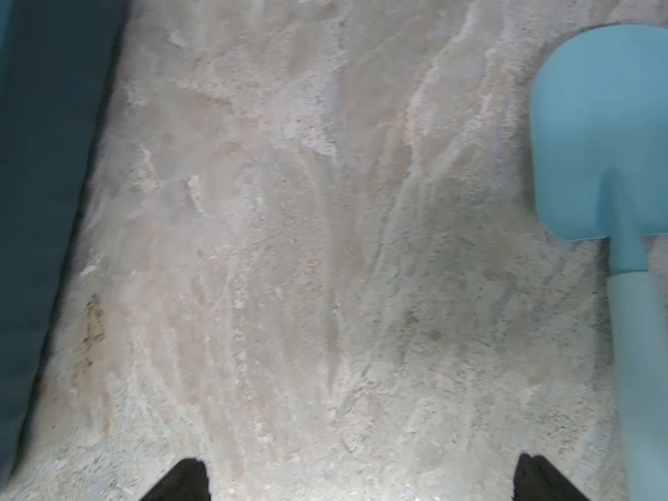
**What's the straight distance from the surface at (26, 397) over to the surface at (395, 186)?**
22 centimetres.

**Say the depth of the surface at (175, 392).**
20 centimetres.

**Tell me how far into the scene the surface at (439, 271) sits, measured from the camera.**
18 centimetres.

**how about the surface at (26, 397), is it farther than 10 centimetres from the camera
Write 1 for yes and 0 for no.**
1

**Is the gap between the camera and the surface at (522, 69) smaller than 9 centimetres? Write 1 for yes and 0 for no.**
0

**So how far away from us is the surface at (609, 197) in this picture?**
16 centimetres.

